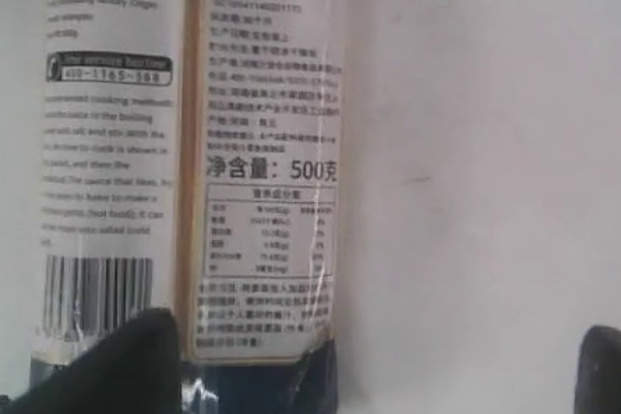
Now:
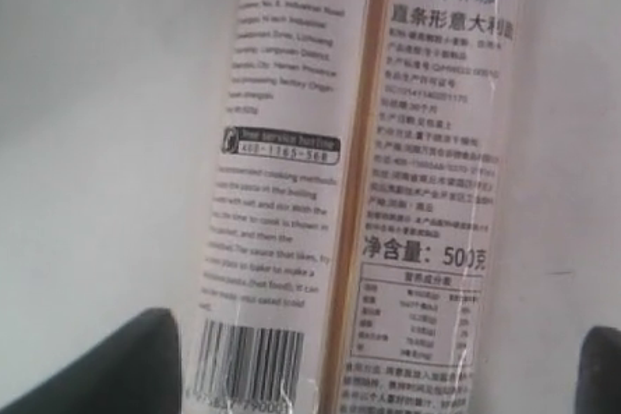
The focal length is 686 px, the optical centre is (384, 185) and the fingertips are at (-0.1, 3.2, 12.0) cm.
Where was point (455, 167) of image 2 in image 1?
[296, 80]
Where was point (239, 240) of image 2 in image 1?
[71, 171]
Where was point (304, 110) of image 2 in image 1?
[128, 30]
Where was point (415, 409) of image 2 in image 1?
[275, 322]
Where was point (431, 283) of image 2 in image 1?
[281, 198]
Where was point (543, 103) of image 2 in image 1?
[388, 12]
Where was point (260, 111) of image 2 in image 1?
[80, 33]
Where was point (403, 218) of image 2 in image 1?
[246, 135]
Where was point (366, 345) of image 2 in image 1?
[219, 265]
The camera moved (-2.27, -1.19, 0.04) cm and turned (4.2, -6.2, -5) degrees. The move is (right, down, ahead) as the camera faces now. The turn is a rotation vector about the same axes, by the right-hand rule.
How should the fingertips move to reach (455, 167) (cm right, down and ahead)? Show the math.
In image 1: (296, 80)
Lens distortion: small
Without the rotation = (296, 80) rotated by (-4.2, 6.2, 5) degrees = (378, 128)
Parallax in x = 378 − 455 = -77 px
Pixels from centre = 378 − 384 = -6 px
Depth = (focal length × move right − pixels from centre × move ahead) ÷ parallax = (686 × (-2.27) − (-6) × 0.04) ÷ (-77) = (-1557.22 − (-0.24)) ÷ (-77) = -1556.98 ÷ (-77) = 20.2 cm
Right of the camera = (x − centre x) × depth ÷ focal length = (455 − 384) × 20.2 ÷ 686 = 2.1 cm
Down from the camera = (y − centre y) × depth ÷ focal length = (167 − 185) × 20.2 ÷ 686 = -0.5 cm
Offset = (right, down, depth) − fingertips = (2.1, -0.5, 20.2) − (-0.1, 3.2, 12.0) = (2.2, -3.7, 8.2) cm
Is that point where the fingertips would close? no
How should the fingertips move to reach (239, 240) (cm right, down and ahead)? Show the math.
In image 1: (71, 171)
Lens distortion: small
Without the rotation = (71, 171) rotated by (-4.2, 6.2, 5) degrees = (157, 198)
Parallax in x = 157 − 239 = -82 px
Pixels from centre = 157 − 384 = -227 px
Depth = (focal length × move right − pixels from centre × move ahead) ÷ parallax = (686 × (-2.27) − (-227) × 0.04) ÷ (-82) = (-1557.22 − (-9.08)) ÷ (-82) = -1548.14 ÷ (-82) = 18.9 cm
Right of the camera = (x − centre x) × depth ÷ focal length = (239 − 384) × 18.9 ÷ 686 = -4.0 cm
Down from the camera = (y − centre y) × depth ÷ focal length = (240 − 185) × 18.9 ÷ 686 = 1.5 cm
Offset = (right, down, depth) − fingertips = (-4.0, 1.5, 18.9) − (-0.1, 3.2, 12.0) = (-3.9, -1.7, 6.9) cm
Is that point where the fingertips would close? no
